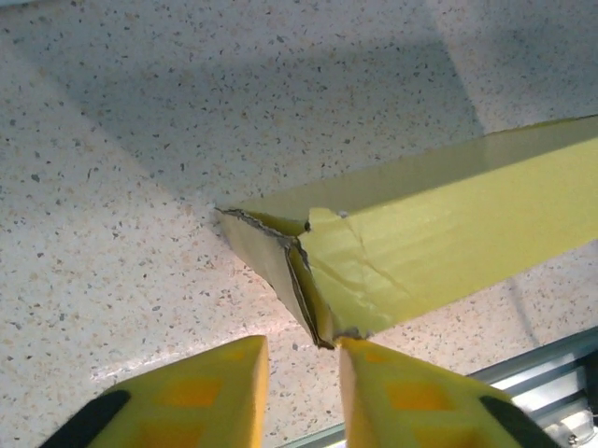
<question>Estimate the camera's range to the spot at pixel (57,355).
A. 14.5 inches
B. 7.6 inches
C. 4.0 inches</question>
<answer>B. 7.6 inches</answer>
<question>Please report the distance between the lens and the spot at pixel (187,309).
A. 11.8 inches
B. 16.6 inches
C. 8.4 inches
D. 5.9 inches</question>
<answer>C. 8.4 inches</answer>
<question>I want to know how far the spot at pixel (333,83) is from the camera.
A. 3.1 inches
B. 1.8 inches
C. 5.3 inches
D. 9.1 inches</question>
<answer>D. 9.1 inches</answer>
